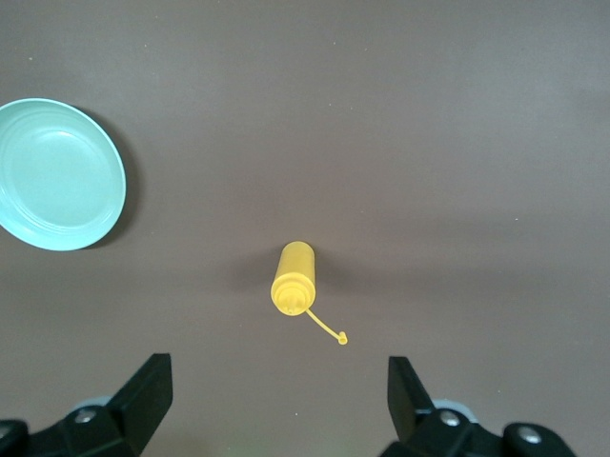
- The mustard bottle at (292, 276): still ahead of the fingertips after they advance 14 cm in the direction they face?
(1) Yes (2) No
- 1
